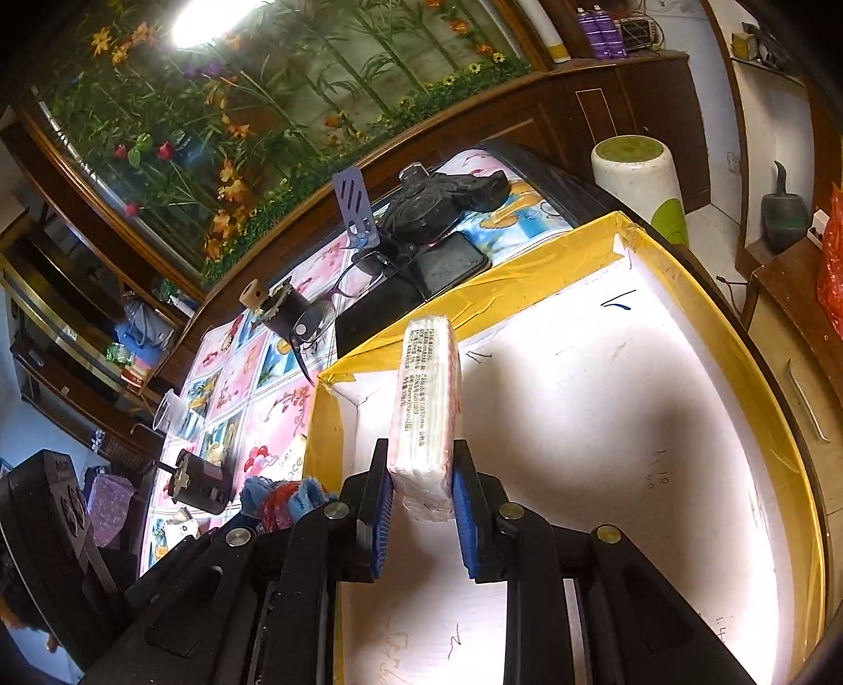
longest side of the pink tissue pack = 88mm
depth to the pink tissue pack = 113mm
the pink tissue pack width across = 22mm
